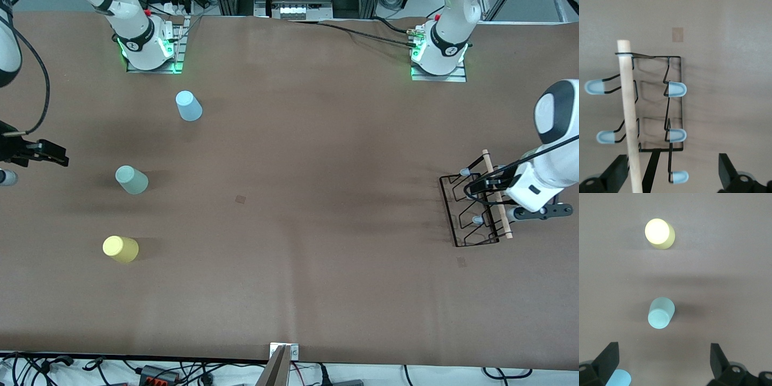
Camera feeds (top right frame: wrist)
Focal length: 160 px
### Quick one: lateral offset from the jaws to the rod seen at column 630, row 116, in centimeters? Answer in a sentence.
The TCP must translate sideways to align with the rod seen at column 630, row 116, by 5.2 cm left.

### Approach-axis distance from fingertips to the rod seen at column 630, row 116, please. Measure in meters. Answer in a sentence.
For the fingertips to be even with the rod seen at column 630, row 116, the arm must advance 0.022 m.

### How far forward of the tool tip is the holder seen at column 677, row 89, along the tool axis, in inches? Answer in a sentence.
The remaining forward travel before the fingers are even with the holder seen at column 677, row 89 is 2.1 in.

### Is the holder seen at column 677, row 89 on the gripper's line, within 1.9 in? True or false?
false

